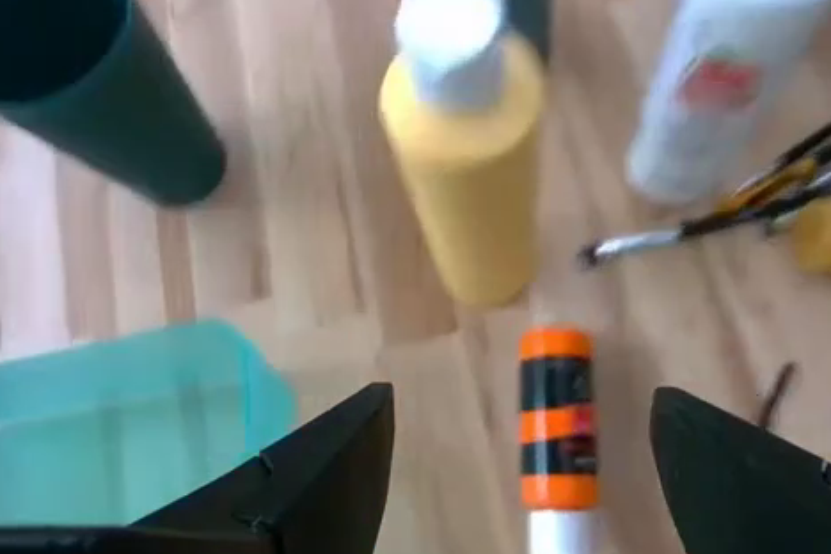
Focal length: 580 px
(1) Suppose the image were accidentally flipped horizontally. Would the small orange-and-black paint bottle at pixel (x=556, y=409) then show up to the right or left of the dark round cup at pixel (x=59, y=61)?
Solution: left
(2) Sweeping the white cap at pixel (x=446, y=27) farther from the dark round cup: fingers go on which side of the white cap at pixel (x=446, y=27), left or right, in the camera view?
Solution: left
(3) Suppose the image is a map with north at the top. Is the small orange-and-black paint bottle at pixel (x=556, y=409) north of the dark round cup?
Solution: no
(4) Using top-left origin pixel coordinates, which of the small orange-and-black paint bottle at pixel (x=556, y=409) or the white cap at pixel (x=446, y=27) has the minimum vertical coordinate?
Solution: the white cap
